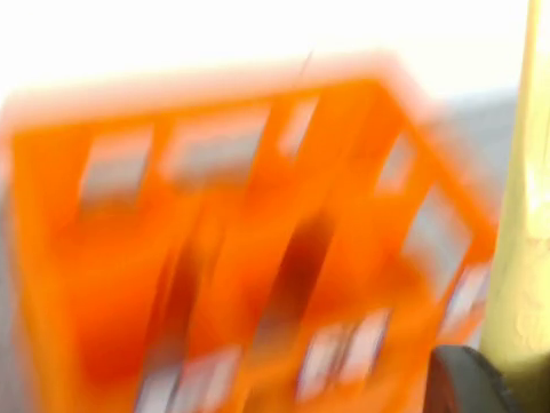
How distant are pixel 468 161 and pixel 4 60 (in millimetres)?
363

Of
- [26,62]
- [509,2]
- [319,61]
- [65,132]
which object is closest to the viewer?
[65,132]

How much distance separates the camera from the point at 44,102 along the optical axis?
1.365 feet

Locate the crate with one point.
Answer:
(230, 272)

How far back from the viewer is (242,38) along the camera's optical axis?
456 mm

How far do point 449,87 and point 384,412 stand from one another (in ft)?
1.059

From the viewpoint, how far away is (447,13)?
0.532 meters

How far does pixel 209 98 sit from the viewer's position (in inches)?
15.04

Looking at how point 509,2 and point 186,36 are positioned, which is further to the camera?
point 509,2

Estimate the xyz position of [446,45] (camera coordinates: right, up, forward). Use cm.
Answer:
(13.7, 12.9, 55.8)

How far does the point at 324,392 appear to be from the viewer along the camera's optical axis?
32.3 cm

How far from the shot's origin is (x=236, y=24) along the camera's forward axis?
0.445m

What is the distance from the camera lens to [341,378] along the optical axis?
0.320 meters

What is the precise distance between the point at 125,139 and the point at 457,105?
0.348m

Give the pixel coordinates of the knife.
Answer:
(544, 172)

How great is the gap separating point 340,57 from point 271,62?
0.194ft

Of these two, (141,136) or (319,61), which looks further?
(319,61)

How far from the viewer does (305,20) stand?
0.470m

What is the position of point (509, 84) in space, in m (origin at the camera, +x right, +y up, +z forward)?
(0.216, 0.113, 0.646)
